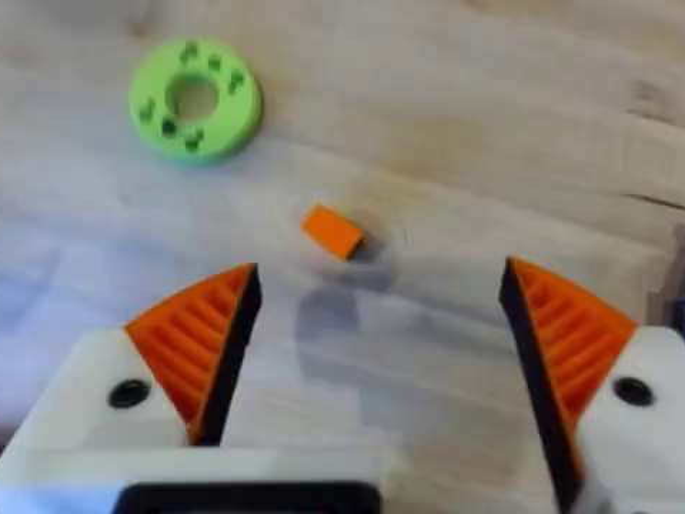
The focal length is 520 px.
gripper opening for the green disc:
9.1 centimetres
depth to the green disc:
36.5 centimetres
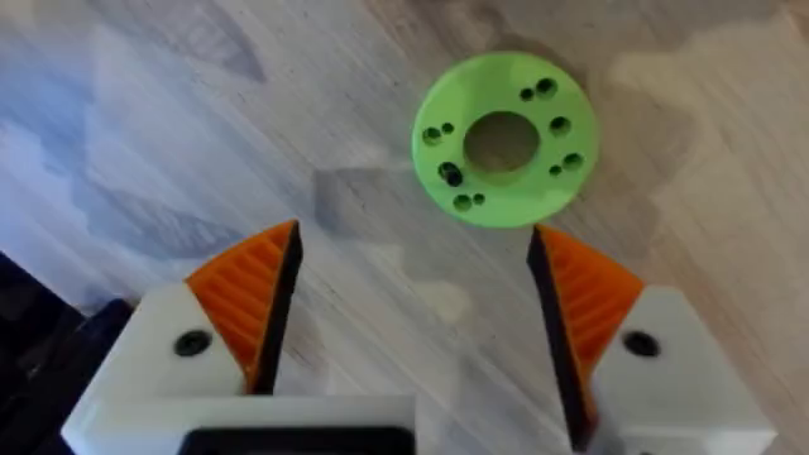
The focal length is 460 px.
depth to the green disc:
21.1 centimetres
